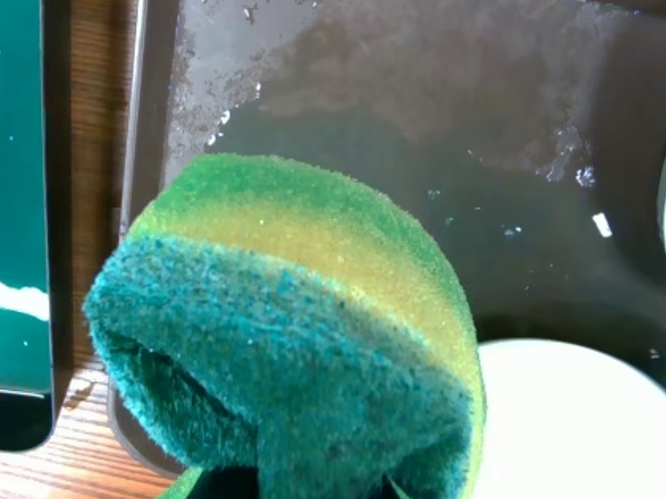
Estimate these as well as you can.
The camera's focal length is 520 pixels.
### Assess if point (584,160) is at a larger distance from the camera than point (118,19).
Yes.

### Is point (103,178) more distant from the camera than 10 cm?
Yes.

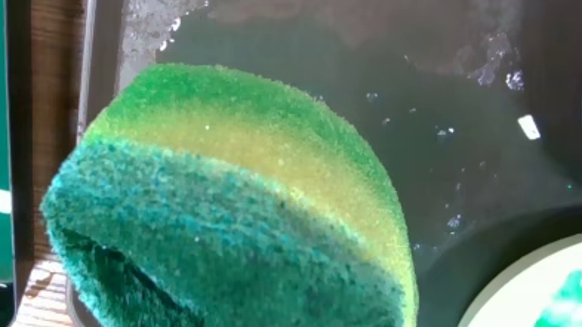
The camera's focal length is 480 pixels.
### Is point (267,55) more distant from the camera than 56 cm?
No.

